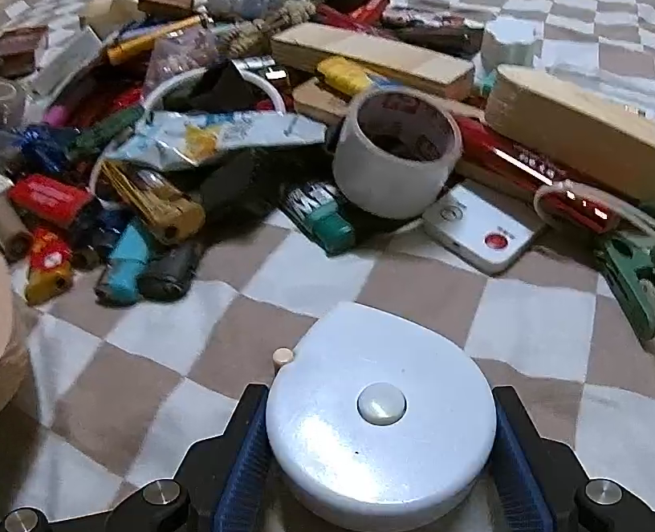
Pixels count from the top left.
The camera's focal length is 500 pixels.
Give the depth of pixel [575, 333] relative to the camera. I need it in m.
It's 0.141 m away.
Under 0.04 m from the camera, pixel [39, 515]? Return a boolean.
False
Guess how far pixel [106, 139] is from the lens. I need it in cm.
Its depth is about 23.2 cm.
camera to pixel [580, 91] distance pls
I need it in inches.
I'd estimate 7.1 in.
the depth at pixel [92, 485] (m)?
Its depth is about 0.125 m.
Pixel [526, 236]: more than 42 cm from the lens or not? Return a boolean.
False
